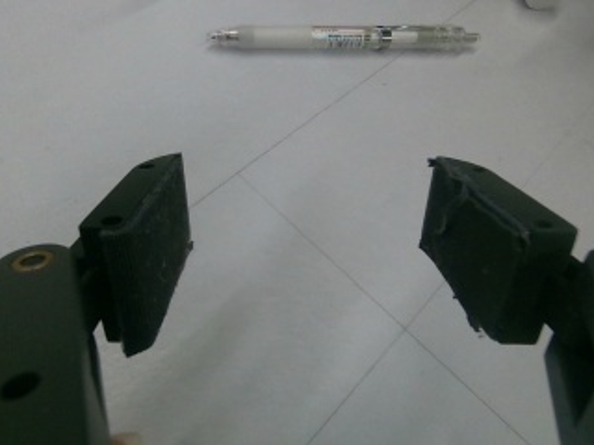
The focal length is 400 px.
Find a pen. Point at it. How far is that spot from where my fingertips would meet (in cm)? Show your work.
Where the fingertips would meet: pixel (298, 205), depth ≈ 10.8 cm
Pen: pixel (342, 36), depth ≈ 21.1 cm
Forward = object depth - fingertip depth = 21.1 - 10.8 = 10.3 cm
Right of the fingertips ≈ 2.8 cm
Down from the fingertips ≈ -9.3 cm
Distance = √(forward² + right² + down²) = √(10.3² + 2.8² + (-9.3)²) = 14.2 cm
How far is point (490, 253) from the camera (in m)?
0.085
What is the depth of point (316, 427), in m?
0.131
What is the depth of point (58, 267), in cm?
7.3
